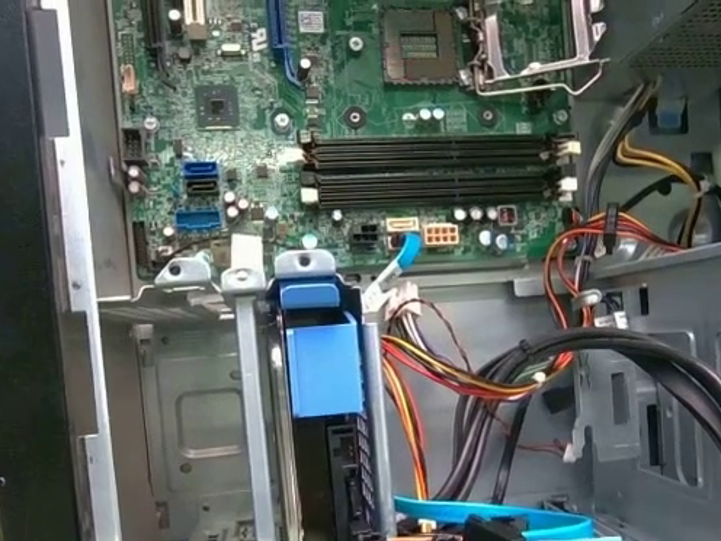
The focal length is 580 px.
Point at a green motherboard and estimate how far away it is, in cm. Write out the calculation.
Position in the image: (227, 83)
Endpoints: (123, 139), (569, 126)
Size in the image = √((569 − 123)² + (139 − 126)²) = 446 px
True size ≈ 24.5 cm
Distance = focal length × true size / size in the image = 580 × 24.5 / 446 = 31.9 cm
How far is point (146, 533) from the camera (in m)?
0.276
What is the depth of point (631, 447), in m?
0.297
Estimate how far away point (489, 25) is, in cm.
31.8
